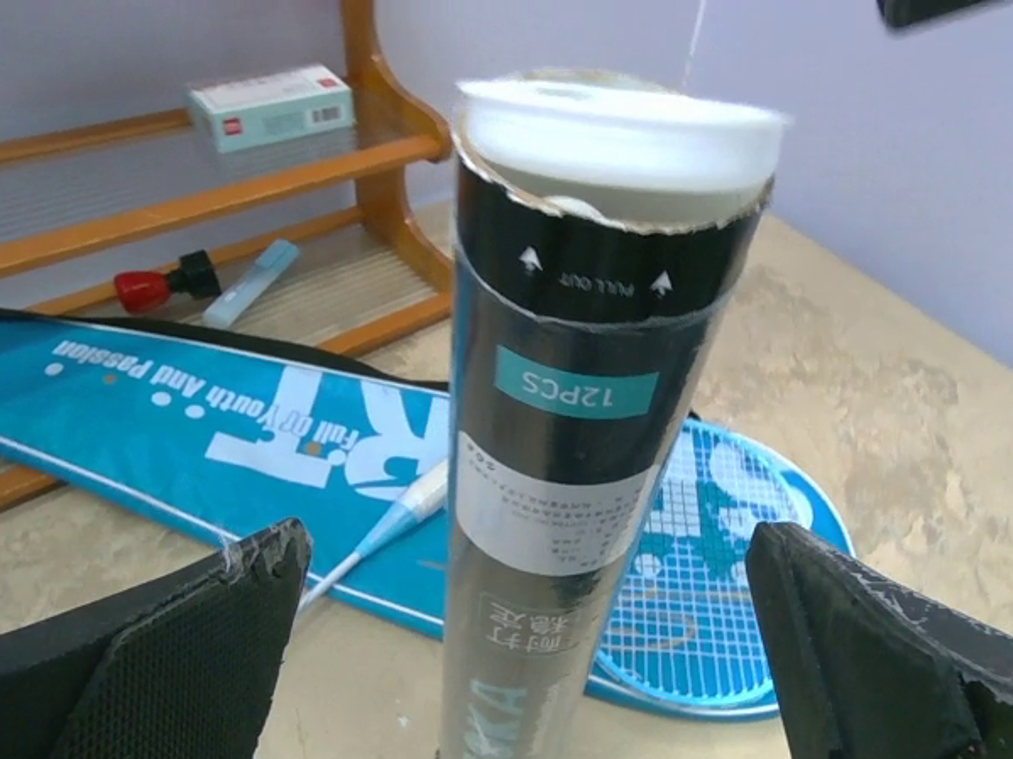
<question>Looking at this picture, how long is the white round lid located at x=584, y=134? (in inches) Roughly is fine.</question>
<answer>It's about 2 in long.</answer>
